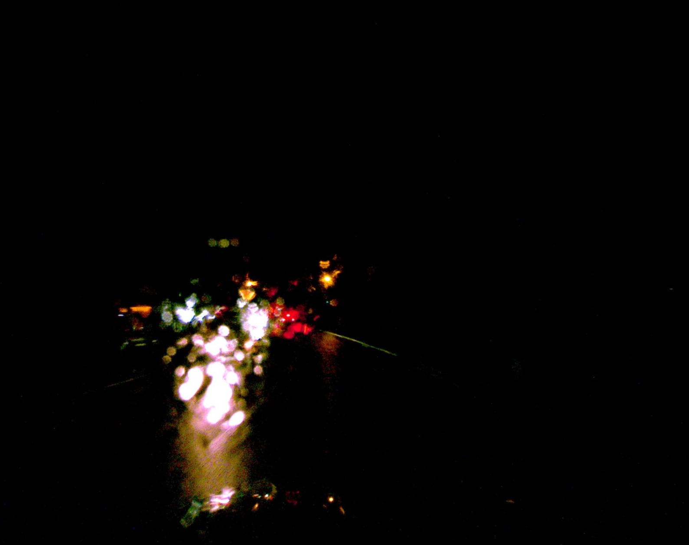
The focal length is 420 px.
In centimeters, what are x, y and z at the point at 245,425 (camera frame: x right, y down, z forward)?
(-150, 227, 621)

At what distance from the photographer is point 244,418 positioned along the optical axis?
21.3ft

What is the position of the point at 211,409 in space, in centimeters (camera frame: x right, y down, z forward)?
(-236, 237, 726)

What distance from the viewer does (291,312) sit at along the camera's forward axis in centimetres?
7093

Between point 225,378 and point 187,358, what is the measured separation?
2.25 metres

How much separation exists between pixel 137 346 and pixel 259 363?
44.8 feet

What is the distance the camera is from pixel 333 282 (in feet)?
235

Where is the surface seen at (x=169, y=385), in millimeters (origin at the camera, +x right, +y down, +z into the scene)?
(-4342, 2744, 10287)

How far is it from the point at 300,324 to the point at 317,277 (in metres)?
8.40

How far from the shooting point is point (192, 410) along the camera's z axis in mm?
7124

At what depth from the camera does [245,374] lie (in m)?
16.1

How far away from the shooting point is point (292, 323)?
70645 millimetres

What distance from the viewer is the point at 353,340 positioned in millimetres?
29712

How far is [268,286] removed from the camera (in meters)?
56.4

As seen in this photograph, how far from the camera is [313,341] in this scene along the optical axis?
232 feet

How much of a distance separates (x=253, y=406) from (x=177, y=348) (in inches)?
830

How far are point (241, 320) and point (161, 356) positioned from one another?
12877mm

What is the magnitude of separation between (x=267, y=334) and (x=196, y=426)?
10508mm
